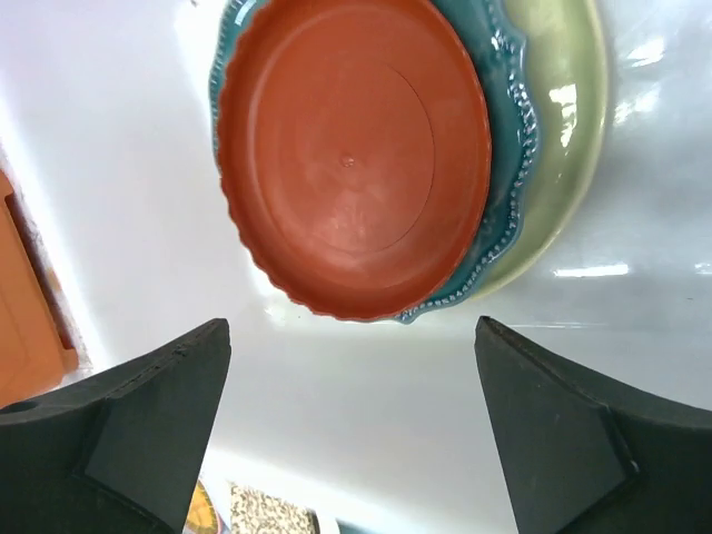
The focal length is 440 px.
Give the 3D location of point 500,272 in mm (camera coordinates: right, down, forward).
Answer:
(72, 0, 220)

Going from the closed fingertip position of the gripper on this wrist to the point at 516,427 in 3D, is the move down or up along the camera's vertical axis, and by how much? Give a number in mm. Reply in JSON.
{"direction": "down", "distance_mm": 20}

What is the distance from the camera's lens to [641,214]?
0.642ft

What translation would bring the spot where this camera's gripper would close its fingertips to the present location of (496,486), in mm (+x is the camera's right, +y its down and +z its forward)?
(54, 62, 15)

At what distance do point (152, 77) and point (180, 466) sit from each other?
0.28 metres

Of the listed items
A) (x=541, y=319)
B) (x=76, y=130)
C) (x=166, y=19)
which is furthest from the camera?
(x=166, y=19)

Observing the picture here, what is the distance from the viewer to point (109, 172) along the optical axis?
273 millimetres

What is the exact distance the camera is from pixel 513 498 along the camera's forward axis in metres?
0.11

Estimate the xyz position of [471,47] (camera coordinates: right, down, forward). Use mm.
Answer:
(48, -94, 182)

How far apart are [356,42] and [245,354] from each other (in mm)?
230

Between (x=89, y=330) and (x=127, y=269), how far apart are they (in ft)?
0.14

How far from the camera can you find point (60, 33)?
0.25 metres

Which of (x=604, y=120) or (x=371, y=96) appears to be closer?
(x=604, y=120)

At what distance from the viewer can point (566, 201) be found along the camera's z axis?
0.20 m

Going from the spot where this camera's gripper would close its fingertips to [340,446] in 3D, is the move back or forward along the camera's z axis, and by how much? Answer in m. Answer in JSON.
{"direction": "forward", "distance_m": 0.059}

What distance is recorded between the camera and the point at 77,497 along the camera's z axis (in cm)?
6.9

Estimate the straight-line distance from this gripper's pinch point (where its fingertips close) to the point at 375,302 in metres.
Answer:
0.10

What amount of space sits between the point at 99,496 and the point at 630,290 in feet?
0.73

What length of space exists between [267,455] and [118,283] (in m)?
0.15

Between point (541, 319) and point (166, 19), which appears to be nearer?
point (541, 319)

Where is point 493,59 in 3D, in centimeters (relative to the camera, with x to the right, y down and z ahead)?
(5.6, -8.7, 17.8)

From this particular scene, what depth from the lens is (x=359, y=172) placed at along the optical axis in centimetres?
23.8

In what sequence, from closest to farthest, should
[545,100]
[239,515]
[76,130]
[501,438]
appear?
[501,438], [545,100], [76,130], [239,515]

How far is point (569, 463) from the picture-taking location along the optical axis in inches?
3.30

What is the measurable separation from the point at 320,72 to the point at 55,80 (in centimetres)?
15.7

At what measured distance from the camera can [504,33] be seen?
17.1cm

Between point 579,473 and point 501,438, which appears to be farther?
point 501,438
